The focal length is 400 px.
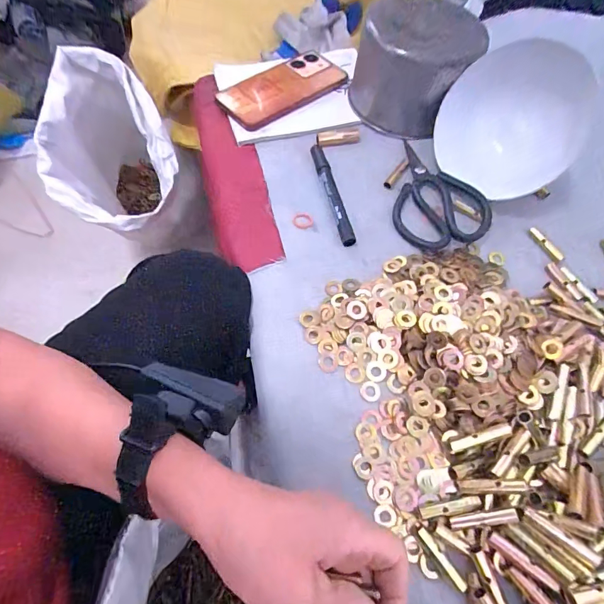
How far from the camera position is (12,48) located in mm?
930

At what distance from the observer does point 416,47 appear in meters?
0.378

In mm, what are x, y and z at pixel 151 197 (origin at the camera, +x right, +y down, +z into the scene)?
(-353, -245, 934)

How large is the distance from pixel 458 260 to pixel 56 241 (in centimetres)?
87.0

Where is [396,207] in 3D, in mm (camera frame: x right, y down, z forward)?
(99, -99, 418)

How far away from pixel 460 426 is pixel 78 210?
583mm

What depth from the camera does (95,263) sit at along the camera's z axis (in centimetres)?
92.4

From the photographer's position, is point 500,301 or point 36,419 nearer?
point 36,419

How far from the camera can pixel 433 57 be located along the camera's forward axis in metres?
0.386

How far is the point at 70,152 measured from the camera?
2.120 feet

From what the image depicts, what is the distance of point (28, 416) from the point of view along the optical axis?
9.83 inches

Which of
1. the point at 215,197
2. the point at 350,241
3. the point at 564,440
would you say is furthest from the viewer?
the point at 215,197

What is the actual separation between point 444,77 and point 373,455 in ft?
1.214

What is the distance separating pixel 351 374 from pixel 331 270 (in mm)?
103

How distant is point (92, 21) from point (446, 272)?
3.112ft

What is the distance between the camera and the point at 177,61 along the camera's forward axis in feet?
2.296

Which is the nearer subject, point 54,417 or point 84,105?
point 54,417

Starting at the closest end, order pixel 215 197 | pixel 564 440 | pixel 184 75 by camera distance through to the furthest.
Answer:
pixel 564 440 < pixel 215 197 < pixel 184 75

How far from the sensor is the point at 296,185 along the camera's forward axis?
17.09 inches

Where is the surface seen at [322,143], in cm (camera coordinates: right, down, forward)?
(2.3, -18.0, 45.4)

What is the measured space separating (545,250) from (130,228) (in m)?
0.536

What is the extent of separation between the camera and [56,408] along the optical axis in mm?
254

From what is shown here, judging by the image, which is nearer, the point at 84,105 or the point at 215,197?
the point at 215,197
